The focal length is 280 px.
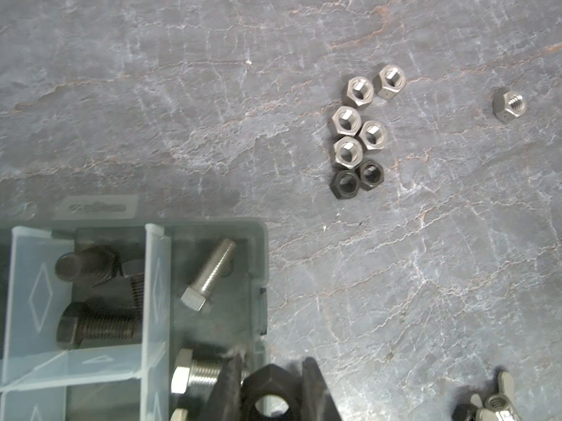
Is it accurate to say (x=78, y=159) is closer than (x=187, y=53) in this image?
Yes

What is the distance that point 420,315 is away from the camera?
231 millimetres

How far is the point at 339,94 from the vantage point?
0.810 ft

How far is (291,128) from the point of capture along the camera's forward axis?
0.767ft

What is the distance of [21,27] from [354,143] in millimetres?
273

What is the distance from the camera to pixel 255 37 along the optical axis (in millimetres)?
240

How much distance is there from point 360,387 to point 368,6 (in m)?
0.315

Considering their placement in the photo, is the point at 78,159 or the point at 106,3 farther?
the point at 106,3

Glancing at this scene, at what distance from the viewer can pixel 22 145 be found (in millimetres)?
194

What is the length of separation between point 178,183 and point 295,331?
139mm

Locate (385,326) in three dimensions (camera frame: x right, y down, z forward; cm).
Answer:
(8.3, 8.7, 22.4)

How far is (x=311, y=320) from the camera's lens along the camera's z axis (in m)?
0.214

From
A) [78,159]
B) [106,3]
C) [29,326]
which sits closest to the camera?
[29,326]

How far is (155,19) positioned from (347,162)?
0.635 feet

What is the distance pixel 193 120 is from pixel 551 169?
33.9cm

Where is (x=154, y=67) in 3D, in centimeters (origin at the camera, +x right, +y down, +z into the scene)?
(-10.3, -10.8, 22.0)

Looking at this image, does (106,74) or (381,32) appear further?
(381,32)

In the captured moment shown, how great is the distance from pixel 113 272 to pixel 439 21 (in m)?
0.359

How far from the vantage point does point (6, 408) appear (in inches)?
4.93

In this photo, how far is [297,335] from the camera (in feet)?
0.688

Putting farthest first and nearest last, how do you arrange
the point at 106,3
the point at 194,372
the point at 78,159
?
the point at 106,3
the point at 78,159
the point at 194,372

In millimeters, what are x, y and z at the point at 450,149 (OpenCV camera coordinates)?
(156, -52, 260)

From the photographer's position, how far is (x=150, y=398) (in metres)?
0.142
